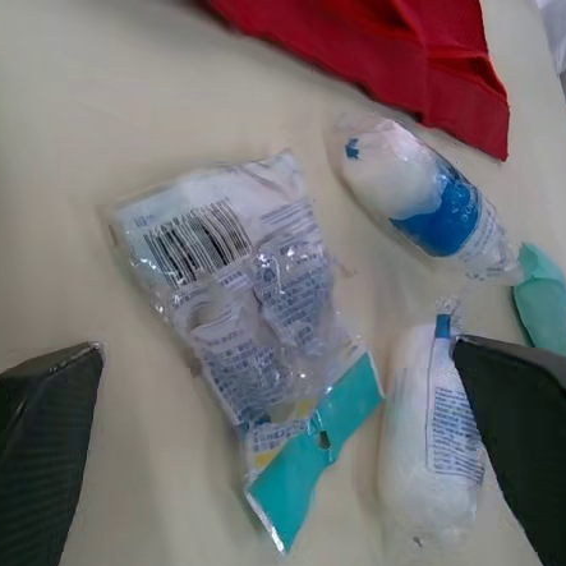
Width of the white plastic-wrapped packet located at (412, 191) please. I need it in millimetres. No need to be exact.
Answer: approx. 31 millimetres
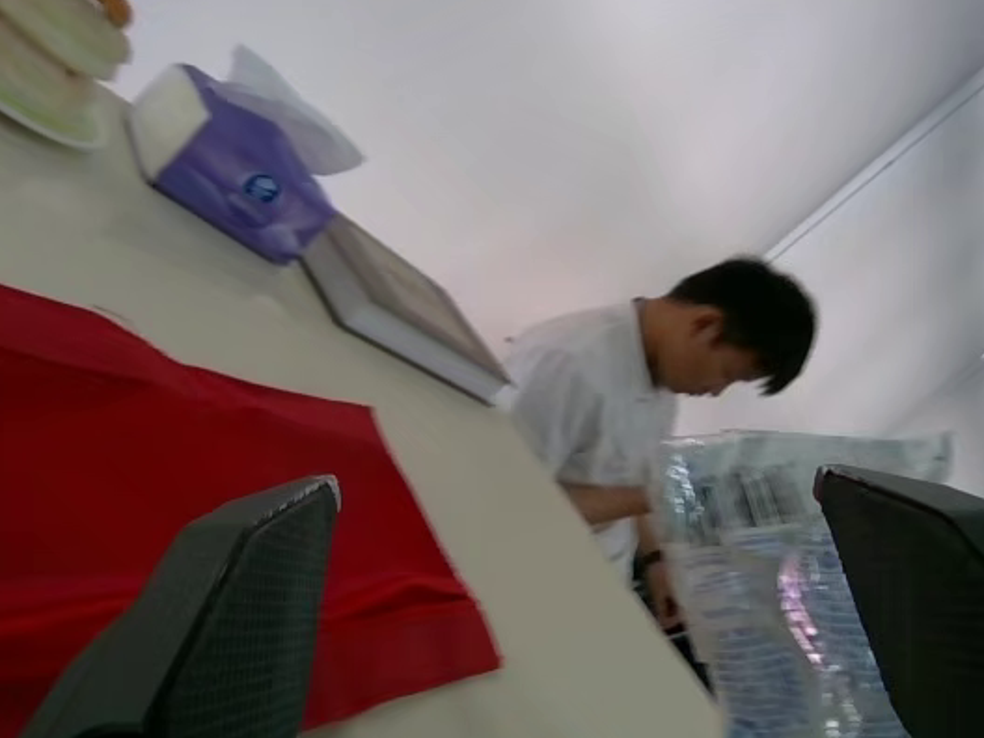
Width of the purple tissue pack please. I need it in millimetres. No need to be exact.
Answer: approx. 81 millimetres
